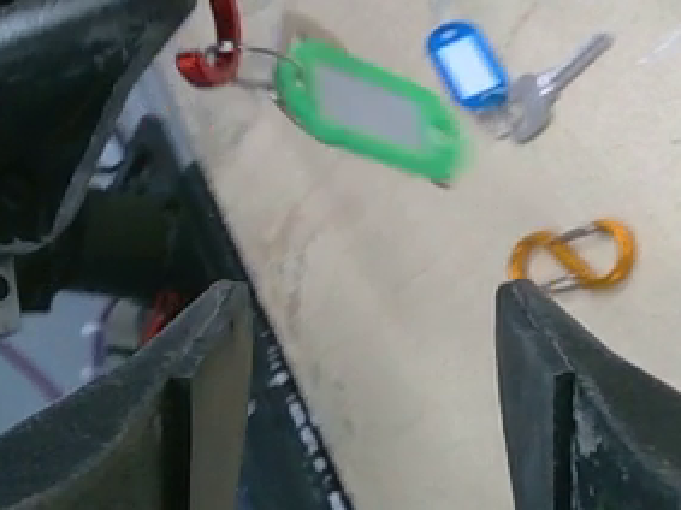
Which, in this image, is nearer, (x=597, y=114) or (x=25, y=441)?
(x=25, y=441)

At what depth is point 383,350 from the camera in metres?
0.404

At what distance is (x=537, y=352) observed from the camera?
11.2 centimetres

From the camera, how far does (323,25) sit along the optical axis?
0.475 metres

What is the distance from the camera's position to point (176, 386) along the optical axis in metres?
0.100

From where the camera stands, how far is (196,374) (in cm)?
10.6

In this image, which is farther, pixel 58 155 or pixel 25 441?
pixel 58 155

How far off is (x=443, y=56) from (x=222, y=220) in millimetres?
204

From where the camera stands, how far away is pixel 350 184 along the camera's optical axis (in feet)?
1.441

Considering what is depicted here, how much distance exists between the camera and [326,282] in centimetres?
44.5

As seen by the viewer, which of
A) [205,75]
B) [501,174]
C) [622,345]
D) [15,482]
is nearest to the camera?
[15,482]

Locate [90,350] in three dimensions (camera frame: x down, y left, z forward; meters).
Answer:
(0.063, 0.169, 0.651)

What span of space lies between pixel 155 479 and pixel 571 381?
4.3 cm

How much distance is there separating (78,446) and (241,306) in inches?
2.15

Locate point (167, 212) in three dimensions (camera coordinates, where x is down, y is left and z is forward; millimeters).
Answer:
(-25, 99, 549)

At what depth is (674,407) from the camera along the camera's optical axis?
0.303 ft

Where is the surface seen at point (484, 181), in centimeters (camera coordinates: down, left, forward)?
(-2.9, -5.6, 36.6)

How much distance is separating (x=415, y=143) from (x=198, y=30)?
24.6 cm

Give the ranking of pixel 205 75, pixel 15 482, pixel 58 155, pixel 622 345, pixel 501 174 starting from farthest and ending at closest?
pixel 501 174
pixel 622 345
pixel 58 155
pixel 205 75
pixel 15 482

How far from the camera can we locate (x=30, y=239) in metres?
0.195

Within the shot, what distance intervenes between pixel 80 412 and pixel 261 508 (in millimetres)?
376

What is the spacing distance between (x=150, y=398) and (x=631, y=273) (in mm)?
237

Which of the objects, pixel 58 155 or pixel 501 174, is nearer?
pixel 58 155
